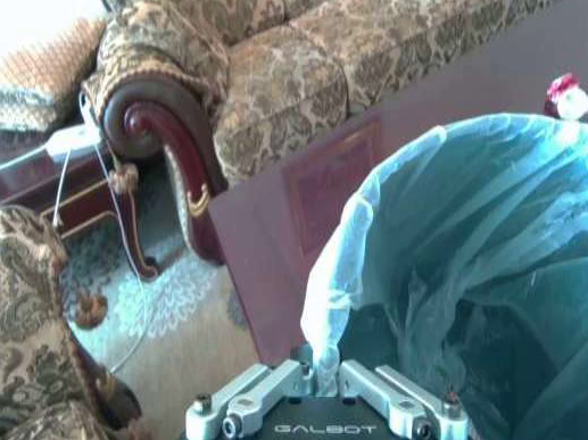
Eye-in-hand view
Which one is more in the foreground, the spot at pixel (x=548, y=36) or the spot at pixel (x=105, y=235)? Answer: the spot at pixel (x=548, y=36)
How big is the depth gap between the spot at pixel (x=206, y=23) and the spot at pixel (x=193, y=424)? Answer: 1.54m
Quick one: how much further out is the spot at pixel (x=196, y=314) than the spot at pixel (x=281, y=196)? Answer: 0.52m
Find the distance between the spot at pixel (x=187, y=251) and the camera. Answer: 1.64m
